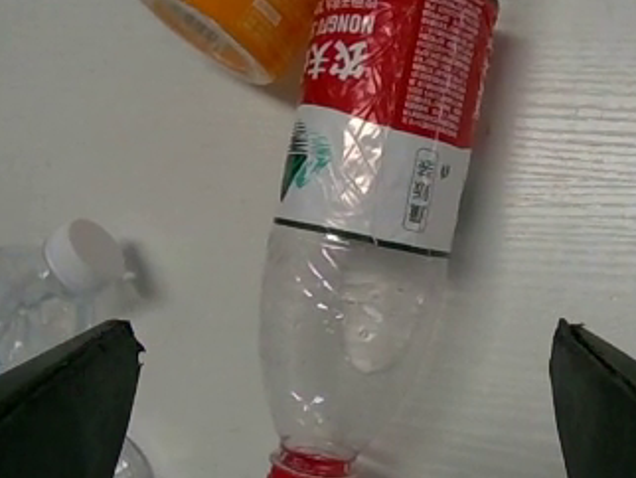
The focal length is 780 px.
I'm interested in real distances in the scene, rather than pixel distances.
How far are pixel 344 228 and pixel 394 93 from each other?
4.5cm

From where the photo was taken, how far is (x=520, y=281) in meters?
0.279

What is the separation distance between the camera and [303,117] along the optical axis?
0.260 meters

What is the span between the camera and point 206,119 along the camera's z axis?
35.0cm

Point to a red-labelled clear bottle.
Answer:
[386, 123]

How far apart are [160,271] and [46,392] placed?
0.245 metres

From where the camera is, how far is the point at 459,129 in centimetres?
25.4

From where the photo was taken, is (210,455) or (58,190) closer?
(210,455)

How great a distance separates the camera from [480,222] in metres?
0.288

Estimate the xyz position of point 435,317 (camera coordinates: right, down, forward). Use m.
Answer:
(0.041, 0.027, 0.265)

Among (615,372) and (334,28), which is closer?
(615,372)

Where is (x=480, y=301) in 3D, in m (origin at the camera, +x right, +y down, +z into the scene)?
(0.061, 0.023, 0.286)

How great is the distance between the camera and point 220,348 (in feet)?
1.104

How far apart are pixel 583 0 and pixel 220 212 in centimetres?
17.1

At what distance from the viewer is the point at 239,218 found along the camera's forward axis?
1.107 feet

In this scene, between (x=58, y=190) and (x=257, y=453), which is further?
(x=58, y=190)

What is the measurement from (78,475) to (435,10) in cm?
18.1

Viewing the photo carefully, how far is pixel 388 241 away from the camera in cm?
24.6
